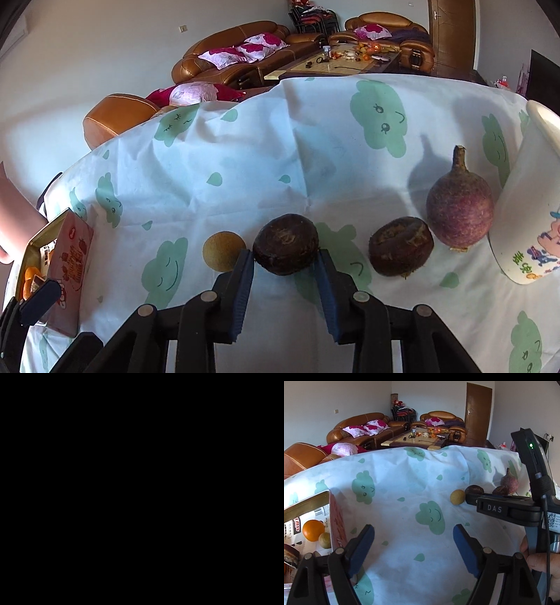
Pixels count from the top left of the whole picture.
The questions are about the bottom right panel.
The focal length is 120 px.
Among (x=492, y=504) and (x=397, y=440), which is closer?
(x=492, y=504)

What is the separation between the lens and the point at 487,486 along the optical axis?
10.40 inches

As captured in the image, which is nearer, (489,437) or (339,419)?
(339,419)

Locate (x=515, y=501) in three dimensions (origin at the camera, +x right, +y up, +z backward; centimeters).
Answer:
(9.1, -0.8, -9.1)

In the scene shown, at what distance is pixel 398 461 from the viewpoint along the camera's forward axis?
22.1cm

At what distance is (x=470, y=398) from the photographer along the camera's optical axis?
2.855 meters

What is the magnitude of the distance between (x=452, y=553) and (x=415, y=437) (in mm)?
1758

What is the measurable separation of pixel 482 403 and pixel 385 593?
4.618m

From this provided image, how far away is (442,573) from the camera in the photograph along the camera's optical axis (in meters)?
0.121

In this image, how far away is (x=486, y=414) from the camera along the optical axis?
303.7 cm

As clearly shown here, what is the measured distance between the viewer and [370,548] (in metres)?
0.138

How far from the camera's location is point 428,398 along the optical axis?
10.337 ft

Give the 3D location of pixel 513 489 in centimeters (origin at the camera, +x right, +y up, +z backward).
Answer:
(21.2, 0.8, -22.2)

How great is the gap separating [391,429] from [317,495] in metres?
2.838

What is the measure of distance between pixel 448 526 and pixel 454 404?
14.075 feet

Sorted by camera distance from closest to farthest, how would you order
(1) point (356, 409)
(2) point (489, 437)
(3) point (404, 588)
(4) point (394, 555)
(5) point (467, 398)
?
(3) point (404, 588) < (4) point (394, 555) < (1) point (356, 409) < (5) point (467, 398) < (2) point (489, 437)

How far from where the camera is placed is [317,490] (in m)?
0.174
